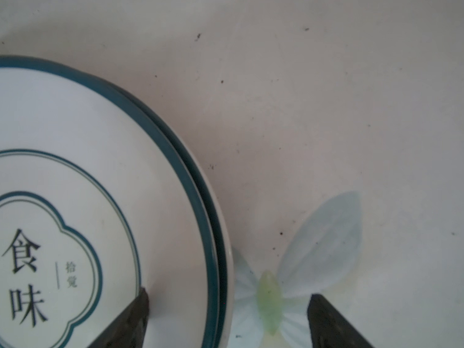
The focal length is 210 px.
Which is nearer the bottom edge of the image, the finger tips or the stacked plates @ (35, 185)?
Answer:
The finger tips
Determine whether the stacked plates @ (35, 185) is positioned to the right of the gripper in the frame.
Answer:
No
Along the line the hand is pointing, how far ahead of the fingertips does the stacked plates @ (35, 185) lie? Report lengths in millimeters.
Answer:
Approx. 26 millimeters
